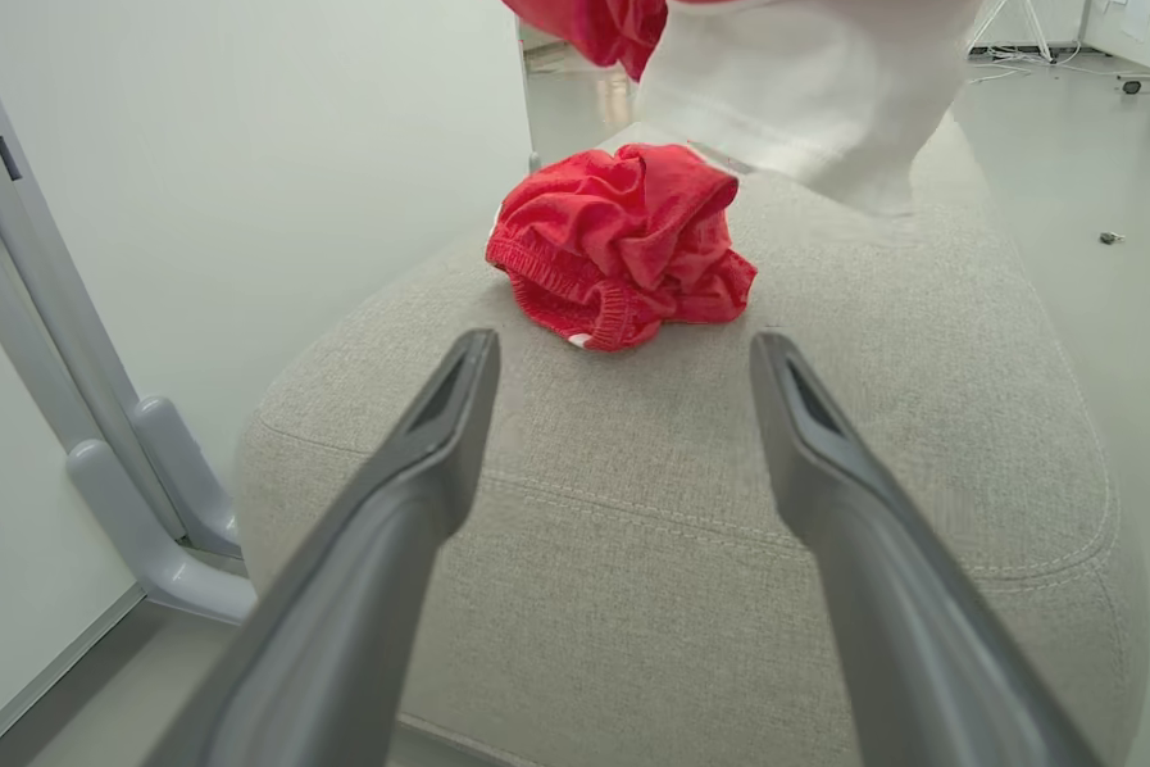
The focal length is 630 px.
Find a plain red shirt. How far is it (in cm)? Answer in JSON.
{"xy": [618, 261], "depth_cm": 36.7}
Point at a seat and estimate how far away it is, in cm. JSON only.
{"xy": [682, 543], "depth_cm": 30.2}
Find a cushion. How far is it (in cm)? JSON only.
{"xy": [640, 432], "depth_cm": 33.6}
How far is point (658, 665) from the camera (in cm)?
30.6
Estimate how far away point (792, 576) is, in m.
0.284
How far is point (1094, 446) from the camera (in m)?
0.319
